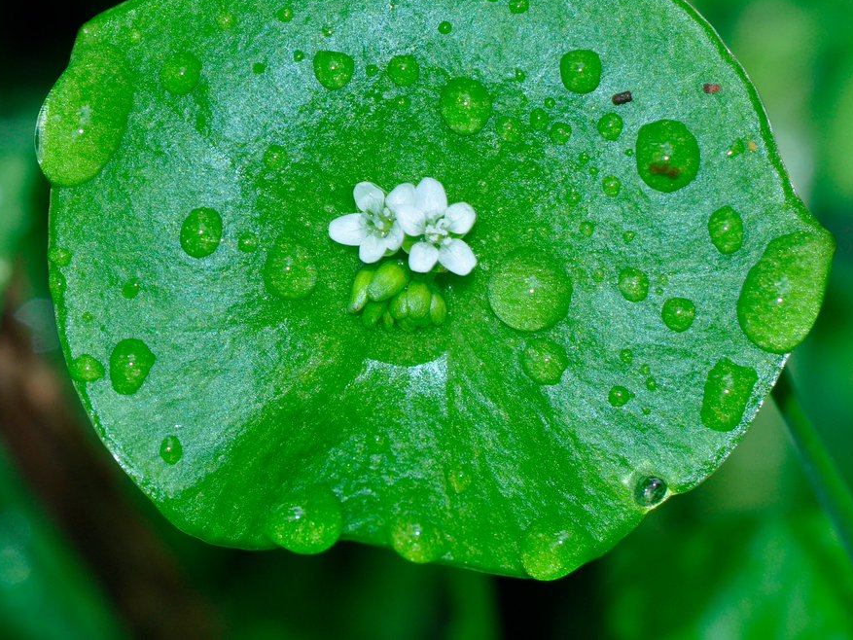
Q1. Compute the depth of the white flower at (x=436, y=230) in camera coordinates. A rough figure will do.
A1. Approx. 8 cm.

